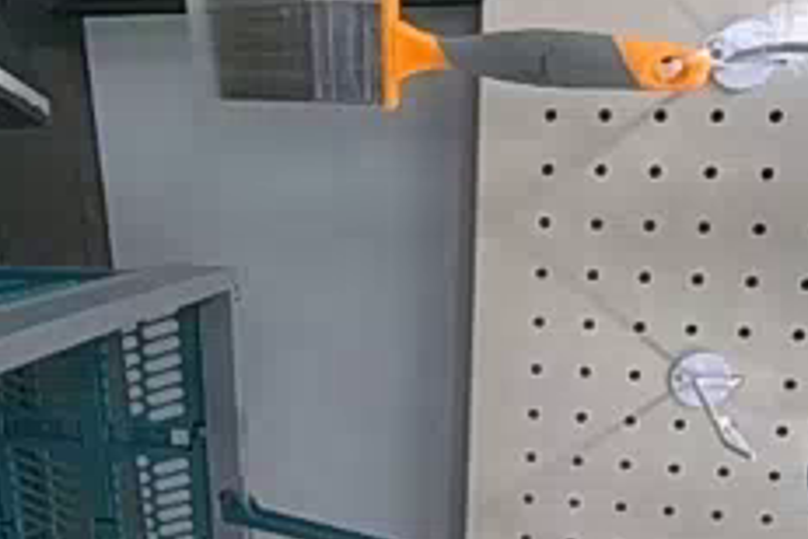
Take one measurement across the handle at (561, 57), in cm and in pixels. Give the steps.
Actual span ~ 11.4 cm
Opposite edges: (445, 52), (707, 65)
Apparent span = sqrt((707 - 445)**2 + (65 - 52)**2) = 262 px
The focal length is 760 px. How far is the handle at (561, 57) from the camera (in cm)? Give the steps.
Depth = focal length * actual span / apparent span = 760 * 11.4 / 262 = 33.1 cm
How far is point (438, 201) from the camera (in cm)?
47.4
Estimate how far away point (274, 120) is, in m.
0.479
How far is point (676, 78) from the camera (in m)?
0.332
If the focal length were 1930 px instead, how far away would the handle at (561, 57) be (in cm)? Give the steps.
Depth = focal length * actual span / apparent span = 1930 * 11.4 / 262 = 84.0 cm
